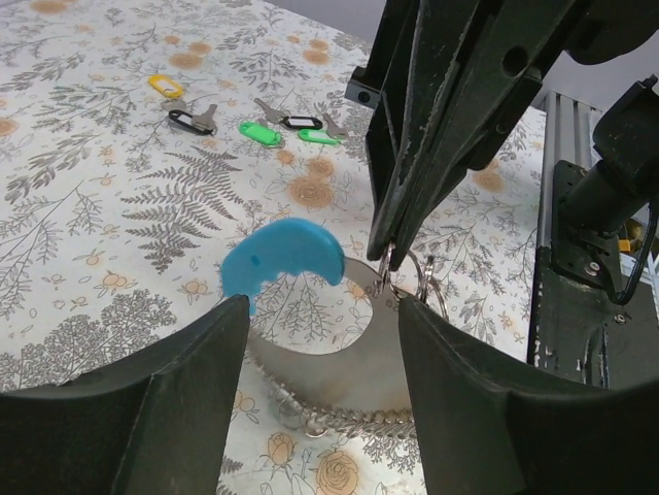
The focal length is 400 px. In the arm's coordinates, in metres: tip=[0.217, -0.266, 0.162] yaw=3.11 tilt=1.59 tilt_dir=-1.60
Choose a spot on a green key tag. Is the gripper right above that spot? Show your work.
Green key tag: at (266, 136)
Spot straight below the gripper: (281, 428)
Gap right in the picture ≈ -0.041 m
Gap up in the picture ≈ 0.296 m
Picture right, in the arm's axes = (cos(yaw), sin(yaw)) = (cos(3.11), sin(3.11)) = (-1.000, 0.032)
Picture up, in the arm's axes = (-sin(yaw), cos(yaw)) = (-0.032, -1.000)
Move = gap right · picture right + gap up · picture up = -0.041 · (-1.000, 0.032) + 0.296 · (-0.032, -1.000) = (0.032, -0.297) m
Goal = tip + move = (0.217, -0.266) + (0.032, -0.297) = (0.249, -0.563) m
Length of the move = √(0.032² + (-0.297)²) = 0.299 m
Lined up (within 0.02 m)? 0.299 ≥ 0.02, so no
